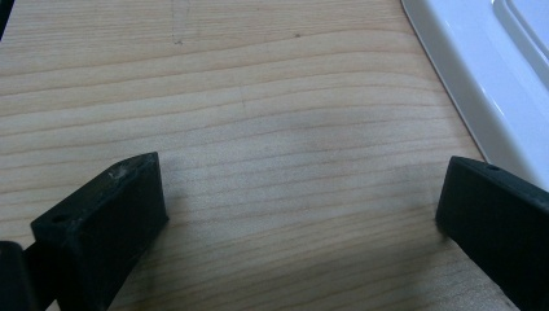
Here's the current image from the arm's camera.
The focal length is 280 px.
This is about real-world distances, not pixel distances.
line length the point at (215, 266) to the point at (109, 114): 7 centimetres
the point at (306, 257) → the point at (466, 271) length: 5 centimetres
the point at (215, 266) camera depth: 9 centimetres
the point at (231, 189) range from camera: 10 centimetres
